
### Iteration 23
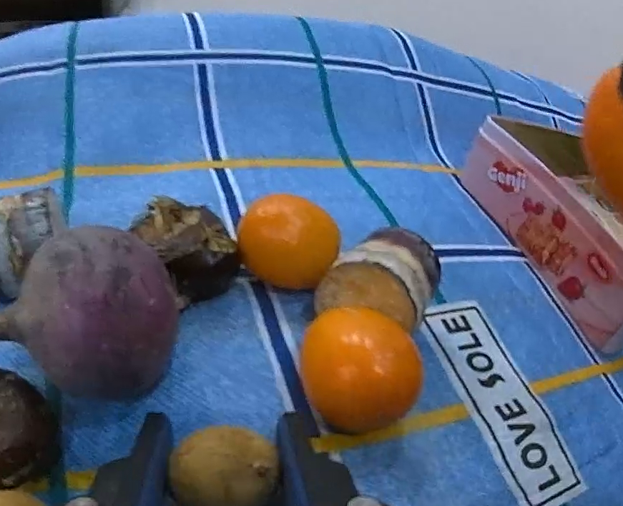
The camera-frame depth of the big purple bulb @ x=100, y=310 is 10 centimeters.
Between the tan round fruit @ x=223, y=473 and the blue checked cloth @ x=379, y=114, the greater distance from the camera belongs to the blue checked cloth.

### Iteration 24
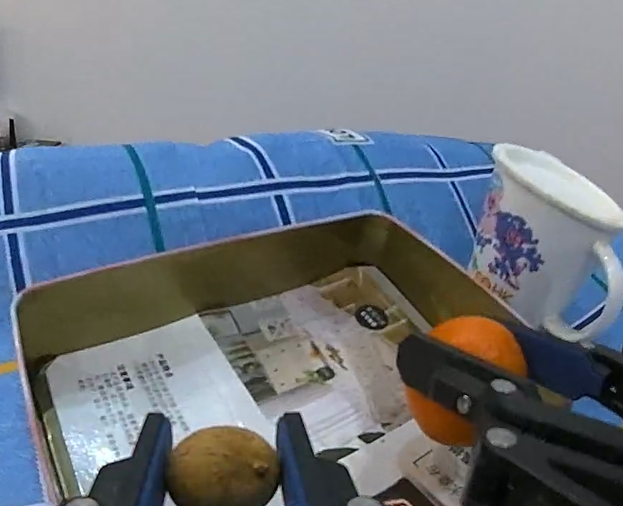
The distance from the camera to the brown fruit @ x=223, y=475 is 9 centimeters.
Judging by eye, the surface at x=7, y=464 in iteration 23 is 8 centimeters from the camera.

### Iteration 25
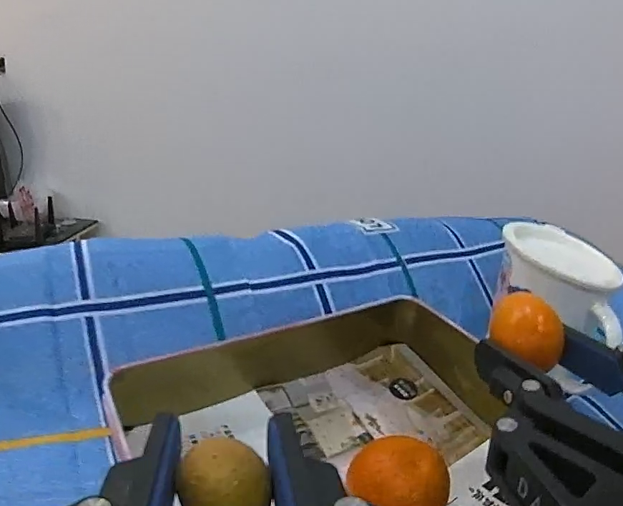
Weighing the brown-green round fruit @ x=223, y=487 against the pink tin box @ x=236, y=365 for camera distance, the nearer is the brown-green round fruit.
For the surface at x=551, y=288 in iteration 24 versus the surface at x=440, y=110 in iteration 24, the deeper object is the surface at x=440, y=110 in iteration 24.
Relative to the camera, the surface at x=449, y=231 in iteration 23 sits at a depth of 23 centimeters.

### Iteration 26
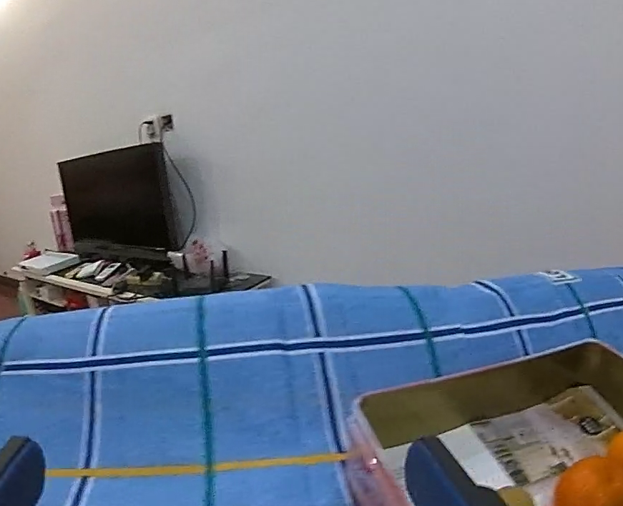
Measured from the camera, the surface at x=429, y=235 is 128 centimeters away.
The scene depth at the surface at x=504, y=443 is 23 centimeters.
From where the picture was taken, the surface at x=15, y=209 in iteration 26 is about 264 centimeters away.

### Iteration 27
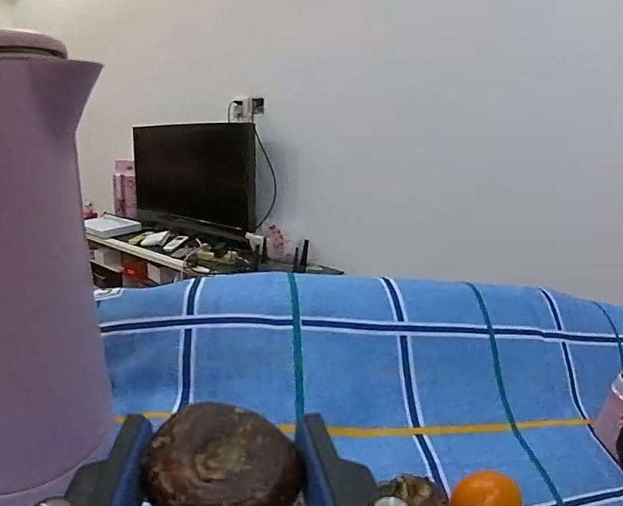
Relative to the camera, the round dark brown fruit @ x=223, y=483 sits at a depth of 8 centimeters.
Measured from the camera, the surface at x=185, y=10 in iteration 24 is 104 centimeters away.
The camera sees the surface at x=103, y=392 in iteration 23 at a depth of 10 centimeters.
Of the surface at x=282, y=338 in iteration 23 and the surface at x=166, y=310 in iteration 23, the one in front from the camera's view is the surface at x=166, y=310 in iteration 23.
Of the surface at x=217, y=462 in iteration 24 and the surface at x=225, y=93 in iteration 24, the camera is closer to the surface at x=217, y=462 in iteration 24.
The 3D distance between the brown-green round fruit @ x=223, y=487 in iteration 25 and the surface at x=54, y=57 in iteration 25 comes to 159 centimeters.
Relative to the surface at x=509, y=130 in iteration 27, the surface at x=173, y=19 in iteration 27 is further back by 69 centimeters.
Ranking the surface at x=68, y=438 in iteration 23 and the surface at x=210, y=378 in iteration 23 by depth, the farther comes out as the surface at x=210, y=378 in iteration 23.
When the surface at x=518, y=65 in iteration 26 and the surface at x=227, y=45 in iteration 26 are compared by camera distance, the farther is the surface at x=227, y=45 in iteration 26.
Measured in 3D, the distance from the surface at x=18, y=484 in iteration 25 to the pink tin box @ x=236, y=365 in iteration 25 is 13 centimeters.
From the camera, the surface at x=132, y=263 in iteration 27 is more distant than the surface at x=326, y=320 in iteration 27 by 160 centimeters.
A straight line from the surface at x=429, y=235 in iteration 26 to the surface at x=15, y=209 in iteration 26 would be 282 centimeters long.
